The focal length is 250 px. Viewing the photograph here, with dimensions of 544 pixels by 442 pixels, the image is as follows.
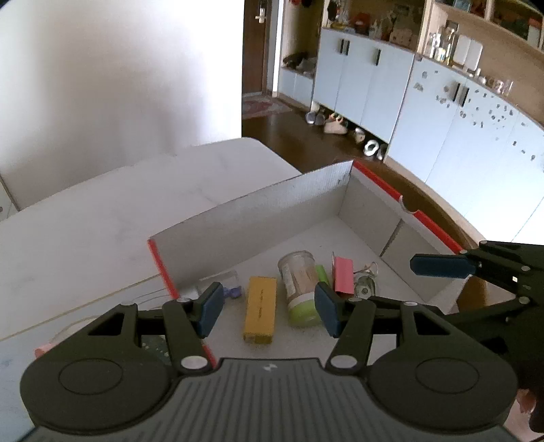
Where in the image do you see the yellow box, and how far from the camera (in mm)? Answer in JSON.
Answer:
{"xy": [260, 315], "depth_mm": 249}

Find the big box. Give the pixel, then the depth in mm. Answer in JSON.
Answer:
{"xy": [258, 218], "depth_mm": 289}

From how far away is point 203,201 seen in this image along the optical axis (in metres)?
0.406

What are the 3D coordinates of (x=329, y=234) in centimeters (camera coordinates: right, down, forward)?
(8.8, 0.8, 36.6)

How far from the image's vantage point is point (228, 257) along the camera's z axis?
300 mm

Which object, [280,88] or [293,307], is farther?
[280,88]

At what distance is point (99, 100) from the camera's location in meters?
0.764

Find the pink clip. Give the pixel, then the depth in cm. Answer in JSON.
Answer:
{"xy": [343, 279], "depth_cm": 28.0}

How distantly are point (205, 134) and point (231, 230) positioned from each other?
1.073 meters

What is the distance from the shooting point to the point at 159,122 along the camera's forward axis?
1007 mm

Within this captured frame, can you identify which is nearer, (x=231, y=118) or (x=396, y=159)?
(x=231, y=118)

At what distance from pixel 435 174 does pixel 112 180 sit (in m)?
1.883

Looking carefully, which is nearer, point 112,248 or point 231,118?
point 112,248

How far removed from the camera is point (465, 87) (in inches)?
40.63

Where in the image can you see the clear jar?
[299,289]

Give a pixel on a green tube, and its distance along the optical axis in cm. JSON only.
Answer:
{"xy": [323, 274], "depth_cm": 29.5}

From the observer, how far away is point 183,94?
0.974 m

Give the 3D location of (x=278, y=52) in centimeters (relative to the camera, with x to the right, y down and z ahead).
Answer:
(10.2, -193.5, 229.5)

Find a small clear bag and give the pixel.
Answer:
(231, 282)

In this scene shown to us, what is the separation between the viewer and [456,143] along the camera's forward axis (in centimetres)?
127.3

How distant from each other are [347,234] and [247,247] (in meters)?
0.155

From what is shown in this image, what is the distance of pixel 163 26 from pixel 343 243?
1.038m

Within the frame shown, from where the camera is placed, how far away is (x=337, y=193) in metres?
0.351
